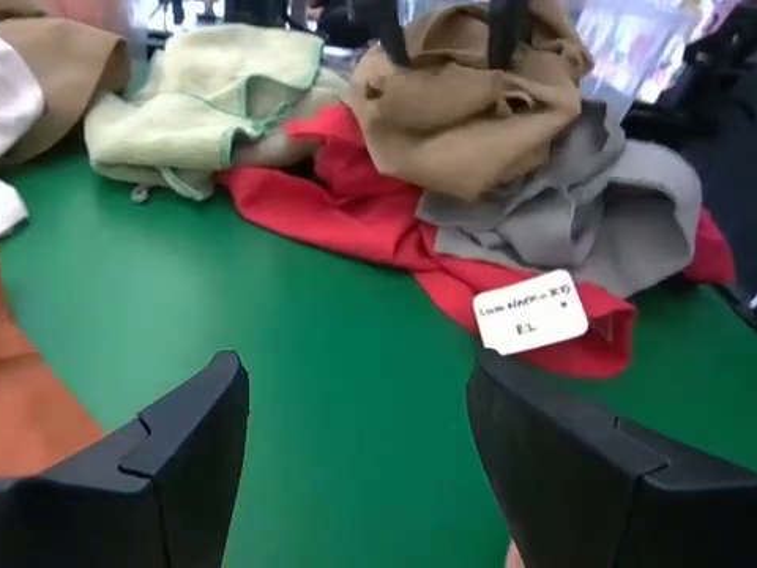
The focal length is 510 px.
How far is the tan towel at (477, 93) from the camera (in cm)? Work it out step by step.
Actual size ≈ 14.2 cm
Opposite edges: (369, 148), (581, 42)
Size in the image = √((581 − 369)² + (148 − 42)²) = 237 px
Distance = focal length × actual size / size in the image = 510 × 14.2 / 237 = 30.6 cm
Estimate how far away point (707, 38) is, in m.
0.62
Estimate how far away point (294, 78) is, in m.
0.42
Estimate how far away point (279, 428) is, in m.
0.23
